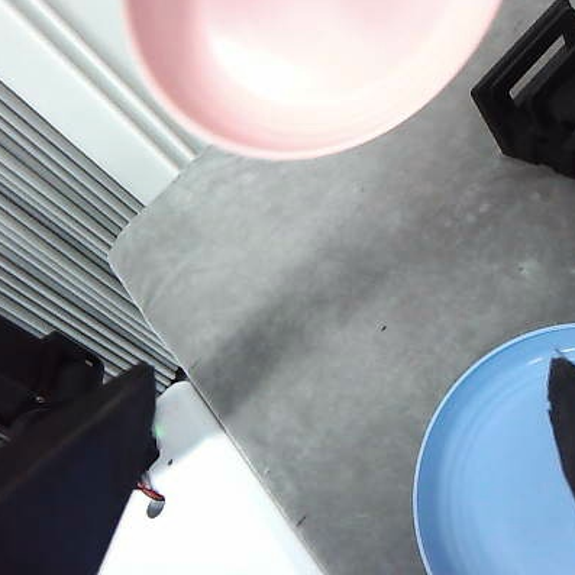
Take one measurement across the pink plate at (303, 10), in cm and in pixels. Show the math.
True size: about 16.9 cm
Edges: (129, 19), (490, 19)
Apparent size = 490 - 129 = 361 px
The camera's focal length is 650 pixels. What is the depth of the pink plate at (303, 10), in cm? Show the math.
Depth = focal length * true size / apparent size = 650 * 16.9 / 361 = 30.4 cm
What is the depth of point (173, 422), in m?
0.61
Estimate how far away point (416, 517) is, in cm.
39.7
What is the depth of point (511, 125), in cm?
56.0
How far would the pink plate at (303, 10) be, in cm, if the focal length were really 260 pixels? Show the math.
Depth = focal length * true size / apparent size = 260 * 16.9 / 361 = 12.2 cm
